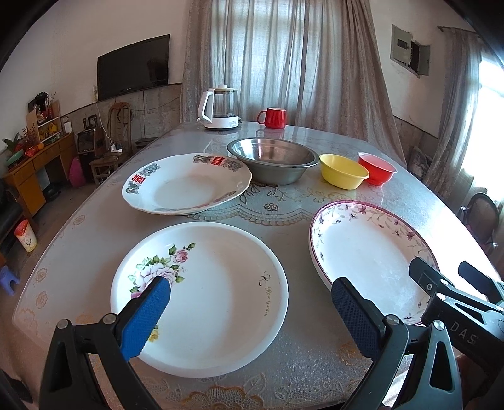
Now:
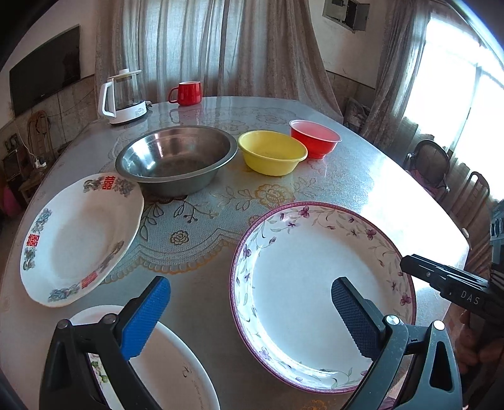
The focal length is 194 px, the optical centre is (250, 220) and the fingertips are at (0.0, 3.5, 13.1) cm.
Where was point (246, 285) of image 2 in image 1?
[318, 238]
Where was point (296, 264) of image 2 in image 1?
[354, 240]
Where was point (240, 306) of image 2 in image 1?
[315, 245]
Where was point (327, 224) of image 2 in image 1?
[378, 222]
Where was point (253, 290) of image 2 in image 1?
[322, 244]
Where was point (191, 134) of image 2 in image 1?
[283, 146]
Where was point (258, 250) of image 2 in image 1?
[328, 223]
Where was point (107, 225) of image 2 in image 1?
[213, 188]
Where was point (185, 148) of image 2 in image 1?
[277, 156]
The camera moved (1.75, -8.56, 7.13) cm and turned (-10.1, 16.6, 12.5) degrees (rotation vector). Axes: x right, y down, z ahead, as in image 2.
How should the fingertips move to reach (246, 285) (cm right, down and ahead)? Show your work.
Match in image 1: (318, 238)
Lens distortion: small
Corrected for the turn = (318, 238) rotated by (10.1, -16.6, -12.5) degrees = (258, 195)
Parallax in y = 195 - 285 = -90 px
Pixels from centre = 195 - 220 = -25 px
Depth = (focal length * move down - pixels from centre * move ahead) / parallax = (194 * (-8.56) - (-25) * 7.13) / (-90) = (-1660.64 - (-178.25)) / (-90) = -1482.39 / (-90) = 16.5 cm
Right of the camera ≈ -0.3 cm
Down from the camera ≈ 5.7 cm
From the fingertips = (right, down, depth) - fingertips = (-0.3, 5.7, 16.5) - (0.0, 3.5, 13.1) = (-0.3, 2.2, 3.4) cm
Would closing now pinch that exact spot? no
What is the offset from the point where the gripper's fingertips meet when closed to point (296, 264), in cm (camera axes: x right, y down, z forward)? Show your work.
Match in image 1: (354, 240)
Lens distortion: large, but it mostly cancels out here
Corrected for the turn = (354, 240) rotated by (10.1, -16.6, -12.5) degrees = (289, 190)
Parallax in y = 190 - 264 = -74 px
Pixels from centre = 190 - 220 = -30 px
Depth = (focal length * move down - pixels from centre * move ahead) / parallax = (194 * (-8.56) - (-30) * 7.13) / (-74) = (-1660.64 - (-213.9)) / (-74) = -1446.74 / (-74) = 19.6 cm
Right of the camera ≈ 4.9 cm
Down from the camera ≈ 4.6 cm
From the fingertips = (right, down, depth) - fingertips = (4.9, 4.6, 19.6) - (0.0, 3.5, 13.1) = (4.9, 1.1, 6.5) cm
Would closing now pinch that exact spot? no
